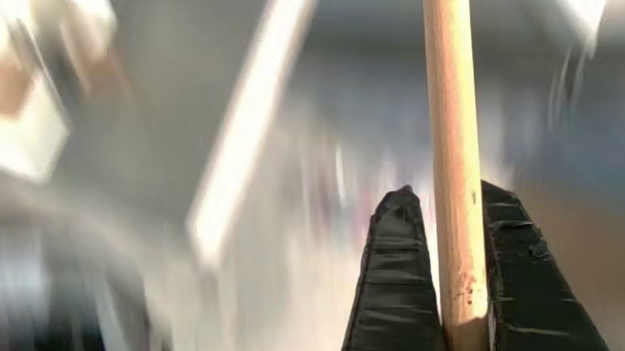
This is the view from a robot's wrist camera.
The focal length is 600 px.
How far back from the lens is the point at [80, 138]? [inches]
Roughly 22.6 in.
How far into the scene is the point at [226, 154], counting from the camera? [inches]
Somewhere near 17.0 in.
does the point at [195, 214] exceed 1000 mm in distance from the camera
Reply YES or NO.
NO
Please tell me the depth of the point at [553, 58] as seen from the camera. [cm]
I'd say 70.6 cm.
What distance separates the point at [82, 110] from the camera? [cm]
57.4 cm from the camera.
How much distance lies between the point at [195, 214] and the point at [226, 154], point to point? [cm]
4.9 cm or so.
